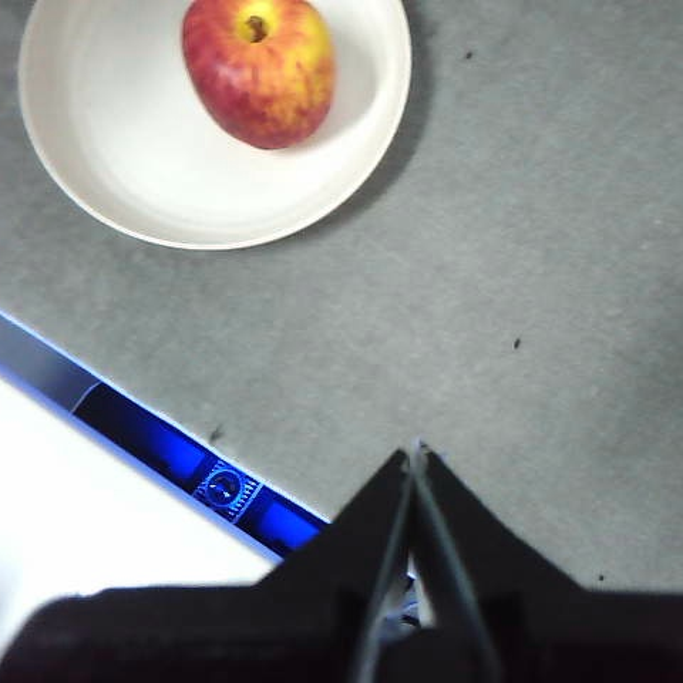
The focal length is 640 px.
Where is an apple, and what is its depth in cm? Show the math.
Position in the image: (259, 56)
Edge pixels: (189, 74), (335, 74)
Span in pixels = 335 − 189 = 146 px
Actual span ≈ 6.7 cm
Depth = focal length × actual span ÷ span in pixels = 640 × 6.7 ÷ 146 = 29.4 cm
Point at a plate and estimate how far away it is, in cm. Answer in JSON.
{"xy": [123, 134], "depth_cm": 34.8}
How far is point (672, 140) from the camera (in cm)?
35.8
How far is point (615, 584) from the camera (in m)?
0.326
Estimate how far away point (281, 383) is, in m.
0.337
